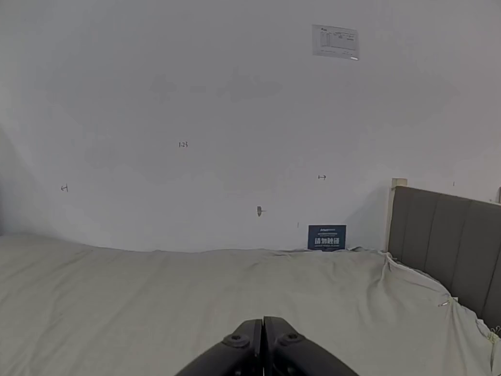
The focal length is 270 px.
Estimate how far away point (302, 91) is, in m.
1.135
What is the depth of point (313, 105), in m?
1.146
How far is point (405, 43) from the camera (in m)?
1.117
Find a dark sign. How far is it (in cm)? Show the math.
Pixel: (323, 238)
Edge pixels: (308, 237), (345, 237)
Size in pixels = 345 − 308 = 37 px
True size ≈ 17.3 cm
Depth = focal length × true size / size in pixels = 270 × 17.3 / 37 = 126.2 cm
